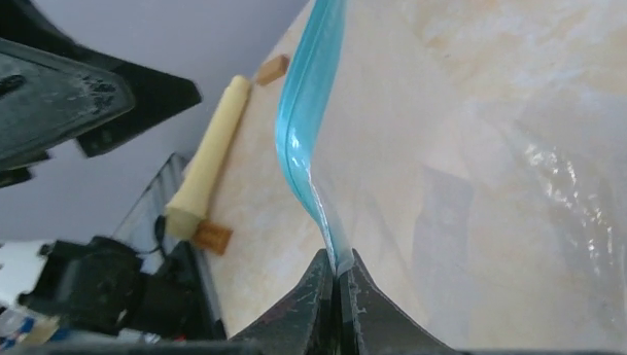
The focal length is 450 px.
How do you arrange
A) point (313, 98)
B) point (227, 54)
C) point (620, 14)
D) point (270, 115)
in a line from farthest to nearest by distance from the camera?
point (227, 54), point (270, 115), point (620, 14), point (313, 98)

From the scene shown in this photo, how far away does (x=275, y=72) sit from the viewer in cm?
59.7

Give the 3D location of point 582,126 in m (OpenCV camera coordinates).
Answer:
(0.171, -0.033, 0.270)

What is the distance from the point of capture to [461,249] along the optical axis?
0.297 m

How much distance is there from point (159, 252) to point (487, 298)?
0.464m

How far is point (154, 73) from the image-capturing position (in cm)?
25.4

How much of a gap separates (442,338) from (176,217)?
1.221ft

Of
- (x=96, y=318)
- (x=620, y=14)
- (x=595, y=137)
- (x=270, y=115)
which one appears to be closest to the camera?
(x=595, y=137)

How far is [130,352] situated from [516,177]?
0.976ft

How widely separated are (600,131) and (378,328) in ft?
0.823

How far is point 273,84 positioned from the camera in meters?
0.601

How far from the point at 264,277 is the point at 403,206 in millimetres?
174

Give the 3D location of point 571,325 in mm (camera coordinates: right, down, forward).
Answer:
(142, 81, 228)

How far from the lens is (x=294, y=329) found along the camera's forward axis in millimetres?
81

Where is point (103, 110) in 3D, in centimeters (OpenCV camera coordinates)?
(-7.3, -2.3, 16.3)

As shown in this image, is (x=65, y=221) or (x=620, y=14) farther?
(x=65, y=221)

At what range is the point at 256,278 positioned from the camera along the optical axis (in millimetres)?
451

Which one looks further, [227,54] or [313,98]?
[227,54]

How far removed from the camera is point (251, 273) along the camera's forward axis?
462 mm

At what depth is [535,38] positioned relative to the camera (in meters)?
0.325

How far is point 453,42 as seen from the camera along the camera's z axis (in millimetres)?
388

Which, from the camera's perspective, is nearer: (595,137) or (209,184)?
(595,137)

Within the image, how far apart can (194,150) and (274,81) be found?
226 mm
